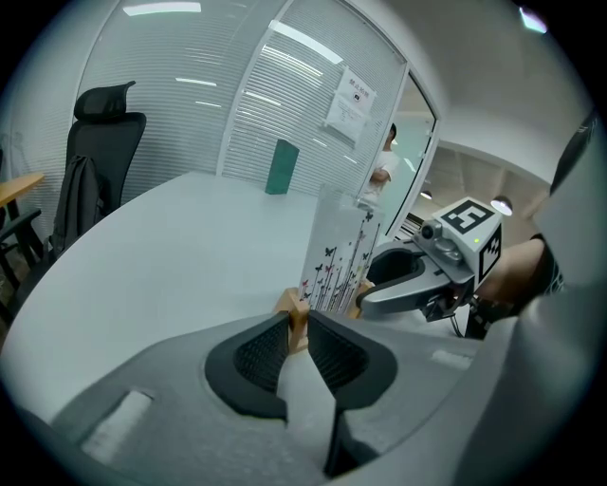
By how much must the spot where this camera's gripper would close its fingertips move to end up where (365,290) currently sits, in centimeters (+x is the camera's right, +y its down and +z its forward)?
(5.8, -0.2, 2.4)

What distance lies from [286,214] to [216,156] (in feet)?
1.90

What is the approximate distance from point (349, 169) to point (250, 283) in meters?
1.14

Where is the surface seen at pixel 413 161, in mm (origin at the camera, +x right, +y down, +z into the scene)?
(1398, -986, 1383)

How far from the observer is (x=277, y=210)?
0.49m

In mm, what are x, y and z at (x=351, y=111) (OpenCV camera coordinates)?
(354, -906, 770)

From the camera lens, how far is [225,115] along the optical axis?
0.56m

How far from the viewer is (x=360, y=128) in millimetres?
867

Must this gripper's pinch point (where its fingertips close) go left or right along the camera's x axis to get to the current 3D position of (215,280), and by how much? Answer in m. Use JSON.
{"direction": "left", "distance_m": 0.118}

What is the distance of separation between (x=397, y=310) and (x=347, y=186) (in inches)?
45.24

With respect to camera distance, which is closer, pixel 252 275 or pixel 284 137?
pixel 252 275

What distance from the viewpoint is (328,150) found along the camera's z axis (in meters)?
0.89

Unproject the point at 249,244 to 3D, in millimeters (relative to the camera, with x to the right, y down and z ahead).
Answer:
(-96, 7, 261)

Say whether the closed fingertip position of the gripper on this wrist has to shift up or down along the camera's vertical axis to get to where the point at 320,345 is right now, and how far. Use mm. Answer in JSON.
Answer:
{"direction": "down", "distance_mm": 21}

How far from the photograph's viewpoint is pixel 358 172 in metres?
1.07

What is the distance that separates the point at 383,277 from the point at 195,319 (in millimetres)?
239

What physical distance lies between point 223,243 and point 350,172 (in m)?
1.12

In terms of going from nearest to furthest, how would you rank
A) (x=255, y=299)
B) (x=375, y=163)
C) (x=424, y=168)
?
(x=255, y=299) → (x=375, y=163) → (x=424, y=168)

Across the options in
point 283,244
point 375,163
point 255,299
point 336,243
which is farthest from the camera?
point 375,163

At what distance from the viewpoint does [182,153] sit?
569 millimetres

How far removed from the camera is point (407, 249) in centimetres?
17.0

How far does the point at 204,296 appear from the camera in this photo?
14.1 centimetres

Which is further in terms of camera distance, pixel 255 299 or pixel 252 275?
pixel 252 275

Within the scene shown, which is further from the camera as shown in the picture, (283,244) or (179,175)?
(179,175)

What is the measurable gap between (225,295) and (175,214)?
238 mm

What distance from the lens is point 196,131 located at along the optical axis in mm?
544

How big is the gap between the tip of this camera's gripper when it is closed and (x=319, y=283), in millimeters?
21
